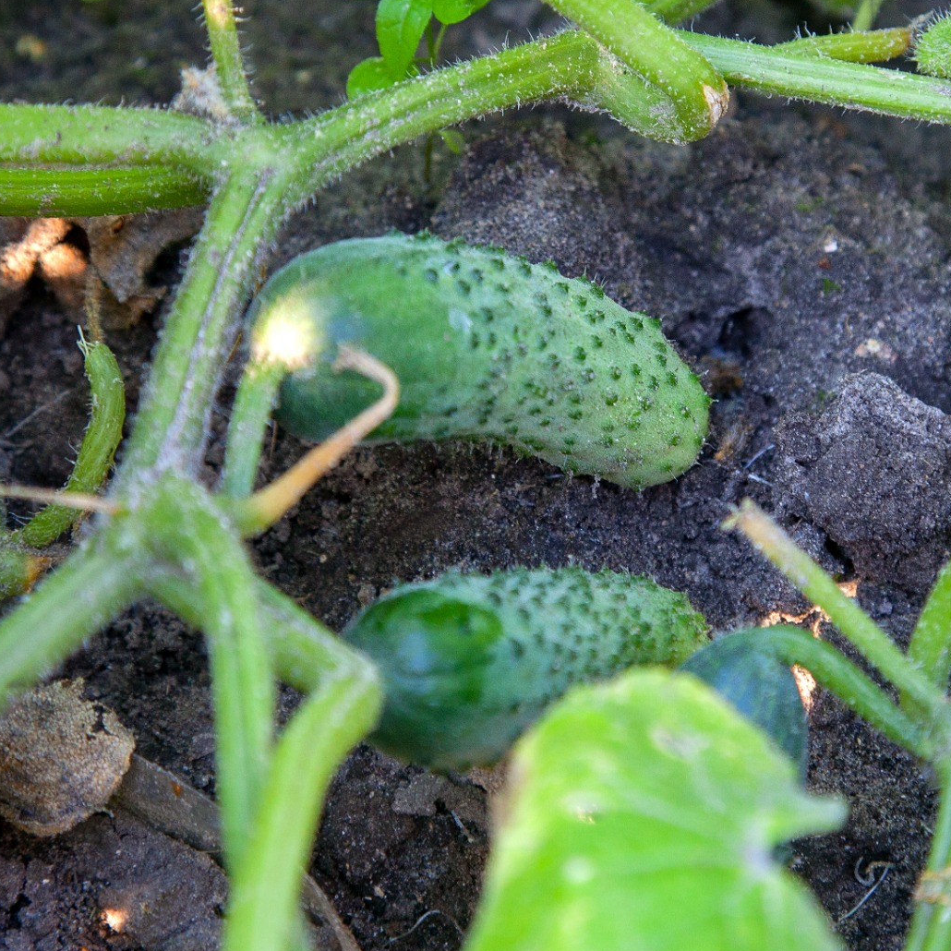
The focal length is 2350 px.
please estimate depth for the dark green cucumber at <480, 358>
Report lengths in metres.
0.45 m.
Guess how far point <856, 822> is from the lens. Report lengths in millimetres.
Roughly 486 mm from the viewpoint.
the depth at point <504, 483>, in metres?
That's 0.51 m.
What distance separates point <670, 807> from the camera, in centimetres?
34 cm, roughly.
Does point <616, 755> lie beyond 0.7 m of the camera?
Nope
